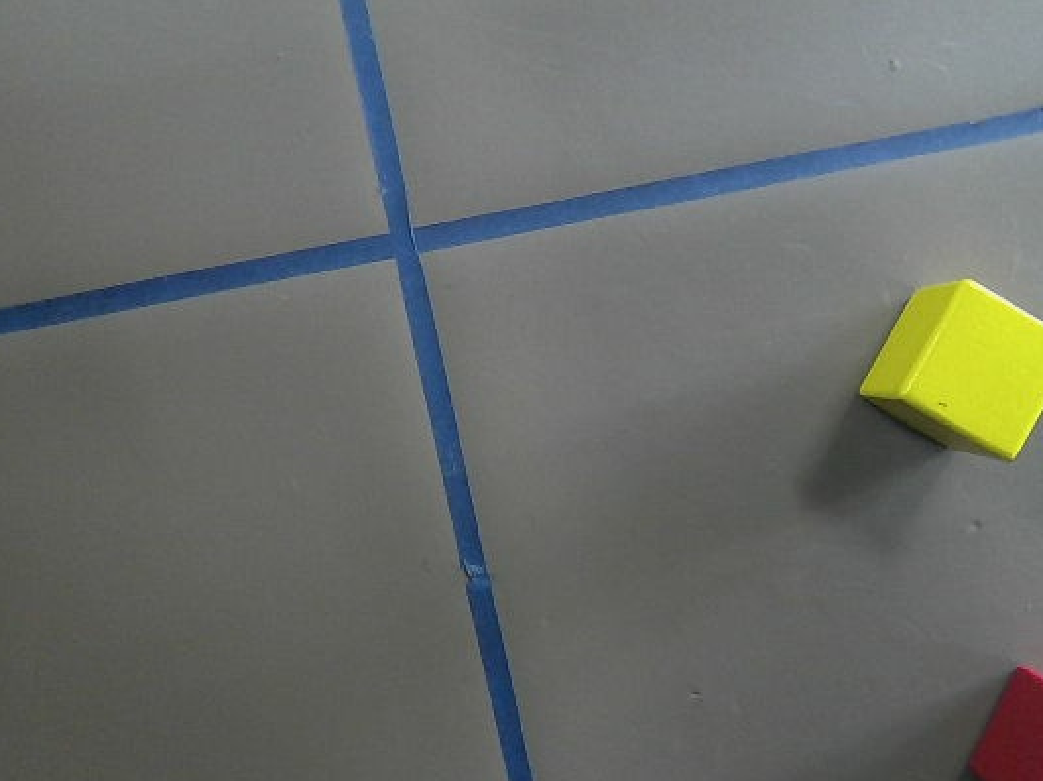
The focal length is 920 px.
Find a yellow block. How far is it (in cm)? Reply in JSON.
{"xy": [969, 368], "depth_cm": 32.7}
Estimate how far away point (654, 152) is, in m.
0.363
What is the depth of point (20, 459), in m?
0.351
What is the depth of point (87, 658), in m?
0.357
